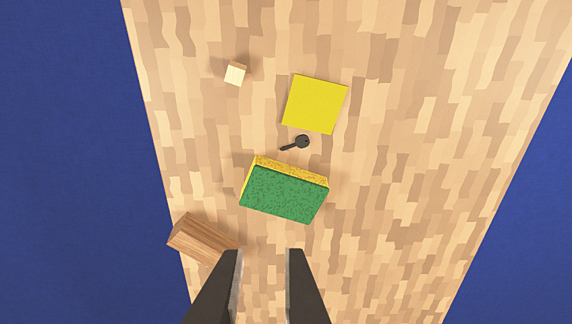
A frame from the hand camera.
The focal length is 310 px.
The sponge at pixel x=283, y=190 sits 17.1 in from the camera.
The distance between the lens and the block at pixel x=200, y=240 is 18.6 in.
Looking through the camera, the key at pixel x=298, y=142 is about 16.8 in away.
